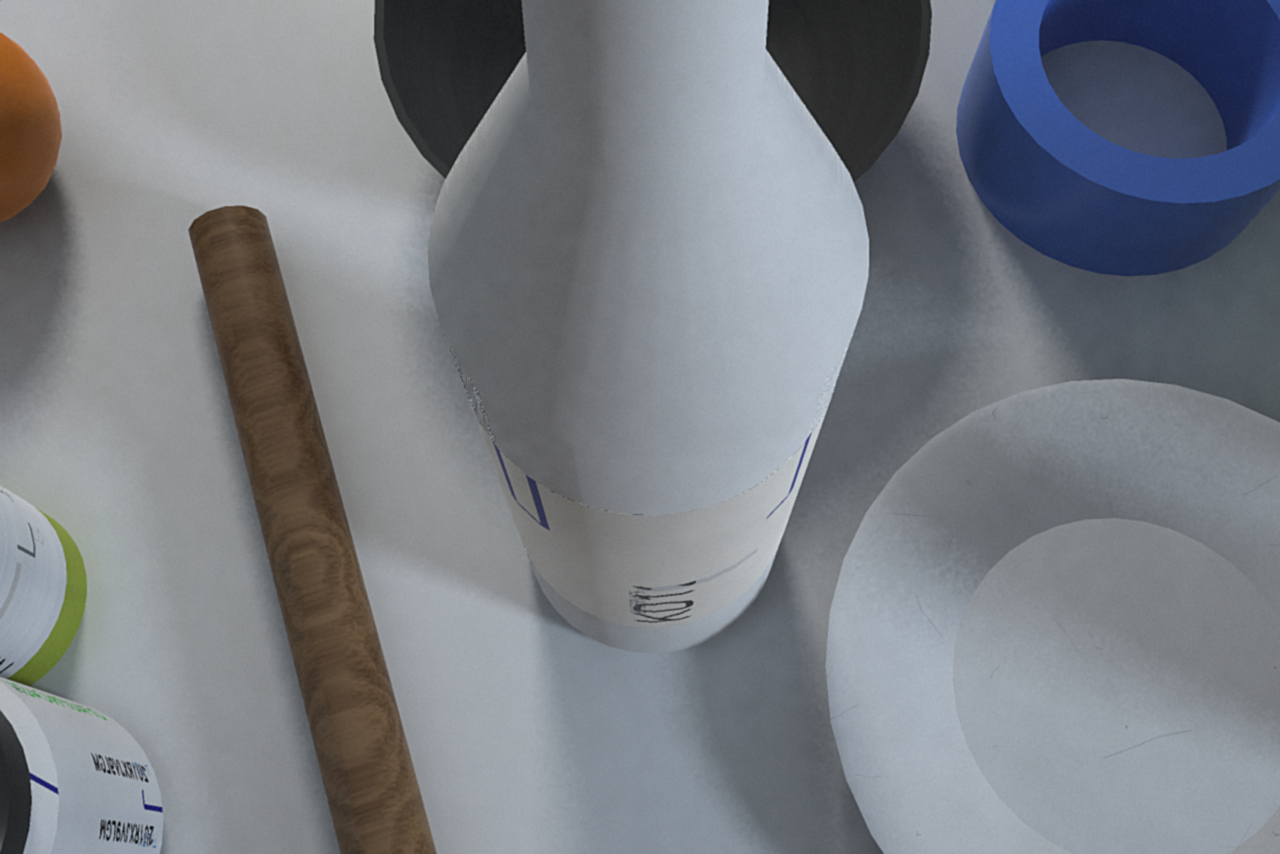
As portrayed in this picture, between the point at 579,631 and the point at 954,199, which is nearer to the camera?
the point at 579,631

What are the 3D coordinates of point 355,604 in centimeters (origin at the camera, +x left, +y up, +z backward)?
(8.1, -5.0, -37.5)

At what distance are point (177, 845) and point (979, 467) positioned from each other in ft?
0.838

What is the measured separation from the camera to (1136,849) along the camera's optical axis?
366mm

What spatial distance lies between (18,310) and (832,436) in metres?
0.266

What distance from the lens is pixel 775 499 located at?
0.275 m

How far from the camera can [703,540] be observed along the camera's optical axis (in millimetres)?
273

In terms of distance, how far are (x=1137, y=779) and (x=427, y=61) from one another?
1.004 ft

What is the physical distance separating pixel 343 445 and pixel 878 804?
0.632 feet

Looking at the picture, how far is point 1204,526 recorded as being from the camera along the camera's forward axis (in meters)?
0.395

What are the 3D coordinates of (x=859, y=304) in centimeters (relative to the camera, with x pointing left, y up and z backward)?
(-3.7, 2.1, -22.2)

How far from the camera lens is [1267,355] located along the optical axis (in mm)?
419

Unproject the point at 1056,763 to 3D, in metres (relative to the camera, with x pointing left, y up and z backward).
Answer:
(-0.118, -0.095, -0.374)

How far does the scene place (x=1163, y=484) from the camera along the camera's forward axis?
1.299 ft

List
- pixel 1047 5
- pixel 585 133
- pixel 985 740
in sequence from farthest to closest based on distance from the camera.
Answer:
pixel 1047 5 → pixel 985 740 → pixel 585 133

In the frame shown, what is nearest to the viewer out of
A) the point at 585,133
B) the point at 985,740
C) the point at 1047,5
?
the point at 585,133

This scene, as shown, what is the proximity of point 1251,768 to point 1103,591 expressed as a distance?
2.45 inches

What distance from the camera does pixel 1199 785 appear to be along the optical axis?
14.63 inches

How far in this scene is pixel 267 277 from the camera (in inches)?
16.10

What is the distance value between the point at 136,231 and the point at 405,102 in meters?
0.108

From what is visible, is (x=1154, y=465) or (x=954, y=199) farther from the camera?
(x=954, y=199)

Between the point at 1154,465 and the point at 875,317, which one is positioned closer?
the point at 1154,465

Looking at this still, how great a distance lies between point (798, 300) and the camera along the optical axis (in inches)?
8.01
